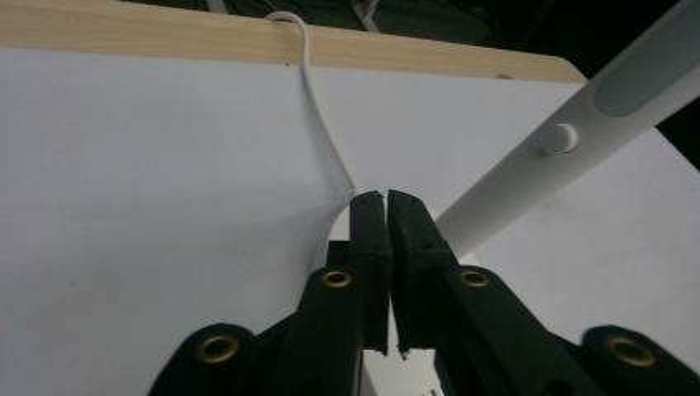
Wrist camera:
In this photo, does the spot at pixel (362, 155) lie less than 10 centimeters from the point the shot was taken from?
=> No.
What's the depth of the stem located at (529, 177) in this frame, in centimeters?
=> The estimated depth of the stem located at (529, 177) from the camera is 12.4 centimeters.
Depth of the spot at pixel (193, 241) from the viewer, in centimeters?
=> The estimated depth of the spot at pixel (193, 241) from the camera is 19.2 centimeters.
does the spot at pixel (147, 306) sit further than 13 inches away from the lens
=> No.
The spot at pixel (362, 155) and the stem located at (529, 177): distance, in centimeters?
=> Straight-line distance, the spot at pixel (362, 155) to the stem located at (529, 177): 16.5 centimeters.
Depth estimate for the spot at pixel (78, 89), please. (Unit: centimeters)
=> The range from the camera to the spot at pixel (78, 89) is 21.5 centimeters.
